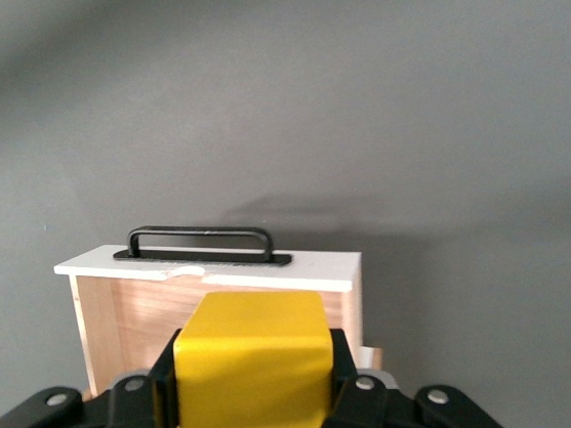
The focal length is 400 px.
Give the depth of the block at pixel 251,372 relative to the camera. Tell me briefly.
Somewhere near 119 millimeters.

Can you tell how far the spot at pixel 176,289 is from the camera? Tell me briefly.
The depth is 458 millimeters.

What is the depth value of the spot at pixel 385,120? Tell me briefly.
That's 456 millimeters.

I wonder if the spot at pixel 185,111 is further away from the camera than the spot at pixel 182,346.
Yes

what's the real distance the spot at pixel 176,289 to the block at pixel 251,372
Tell me briefly.
I get 360 millimeters.

If I'm looking through this camera, how far away is the spot at pixel 53,65? Tell me briefly.
It's roughly 541 millimeters from the lens.

how far away is the spot at pixel 51,112 from the camera in this shot
Tell me briefly.
It's about 566 millimeters away.

If you stretched a string from the spot at pixel 358,247 straight to the spot at pixel 185,111, how long would it be? Tell me briefly.
Estimated: 285 millimeters.

